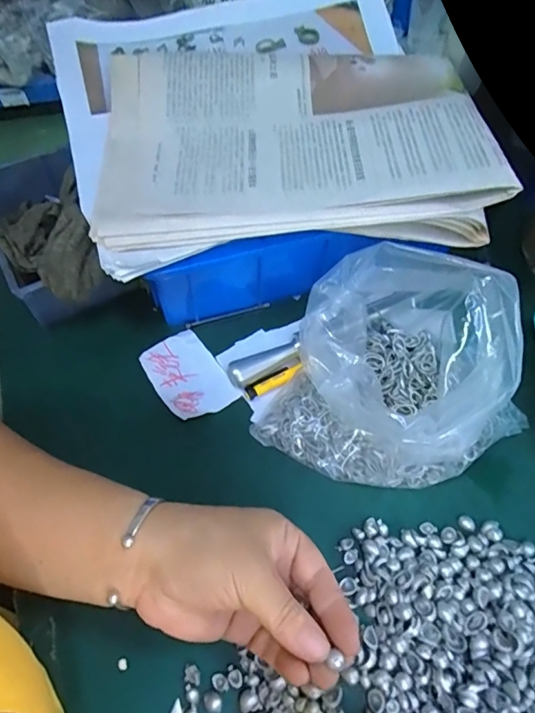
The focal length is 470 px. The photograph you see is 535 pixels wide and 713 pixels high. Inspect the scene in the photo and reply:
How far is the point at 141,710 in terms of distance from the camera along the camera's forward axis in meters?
0.264

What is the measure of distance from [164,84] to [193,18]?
9.1cm

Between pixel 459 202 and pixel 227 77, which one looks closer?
pixel 459 202

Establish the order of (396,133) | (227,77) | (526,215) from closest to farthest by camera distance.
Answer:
(396,133) → (227,77) → (526,215)

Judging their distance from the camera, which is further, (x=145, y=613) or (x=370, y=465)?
(x=370, y=465)

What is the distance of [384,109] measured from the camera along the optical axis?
0.361 m

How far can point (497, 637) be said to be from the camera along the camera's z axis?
0.275 metres

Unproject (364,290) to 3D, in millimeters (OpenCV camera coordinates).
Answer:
(74, -50, 356)

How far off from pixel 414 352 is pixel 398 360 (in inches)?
0.61

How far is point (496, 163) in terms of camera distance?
0.312 m

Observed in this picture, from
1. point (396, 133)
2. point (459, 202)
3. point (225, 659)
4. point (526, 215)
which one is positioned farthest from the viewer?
point (526, 215)

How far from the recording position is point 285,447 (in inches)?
13.36

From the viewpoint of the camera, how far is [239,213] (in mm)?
318

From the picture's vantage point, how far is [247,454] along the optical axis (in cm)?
34.3

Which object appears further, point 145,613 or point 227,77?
point 227,77

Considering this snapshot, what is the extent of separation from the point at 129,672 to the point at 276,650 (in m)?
0.099

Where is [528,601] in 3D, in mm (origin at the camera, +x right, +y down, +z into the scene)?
(165, 156, 290)

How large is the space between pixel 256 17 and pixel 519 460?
427mm

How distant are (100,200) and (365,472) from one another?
0.264 meters

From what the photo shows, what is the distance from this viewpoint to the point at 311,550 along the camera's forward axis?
25.6 centimetres

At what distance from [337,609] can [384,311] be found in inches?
9.46

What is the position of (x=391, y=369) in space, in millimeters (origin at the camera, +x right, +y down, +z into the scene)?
(91, 10, 342)

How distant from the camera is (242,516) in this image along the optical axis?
254 millimetres
